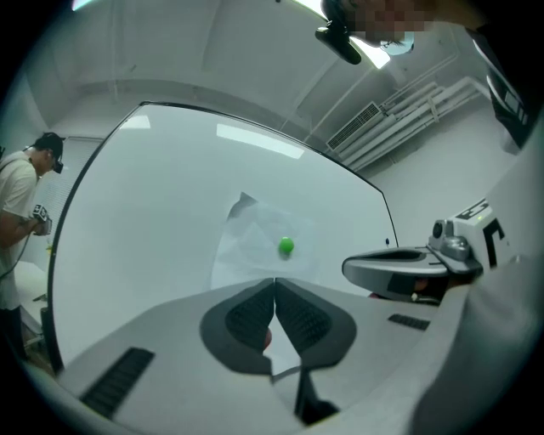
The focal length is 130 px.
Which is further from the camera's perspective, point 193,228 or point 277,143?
point 277,143

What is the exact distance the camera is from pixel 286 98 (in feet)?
4.488

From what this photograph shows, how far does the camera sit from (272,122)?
1.753 m

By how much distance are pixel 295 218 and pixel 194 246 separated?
19.8 cm

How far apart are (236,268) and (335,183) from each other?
39.8 centimetres

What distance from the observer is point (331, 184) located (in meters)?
0.391

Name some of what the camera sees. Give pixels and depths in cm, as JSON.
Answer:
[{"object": "sheet", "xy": [256, 247], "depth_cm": 21.1}]

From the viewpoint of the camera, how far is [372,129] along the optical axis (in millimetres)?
1218

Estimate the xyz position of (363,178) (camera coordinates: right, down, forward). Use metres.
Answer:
(0.468, -0.199, 0.565)

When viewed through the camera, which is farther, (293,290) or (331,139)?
(331,139)

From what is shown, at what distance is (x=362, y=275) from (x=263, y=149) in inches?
13.01

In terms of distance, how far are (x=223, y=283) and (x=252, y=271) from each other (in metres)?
0.048

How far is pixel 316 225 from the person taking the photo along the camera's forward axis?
0.294 meters

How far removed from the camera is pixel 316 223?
0.297 metres

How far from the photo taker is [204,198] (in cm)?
20.1

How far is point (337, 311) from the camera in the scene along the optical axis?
0.163 ft

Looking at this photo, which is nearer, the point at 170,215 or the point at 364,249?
the point at 170,215

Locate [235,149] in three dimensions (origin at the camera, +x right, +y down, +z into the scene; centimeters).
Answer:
(-8.7, -15.8, 27.0)
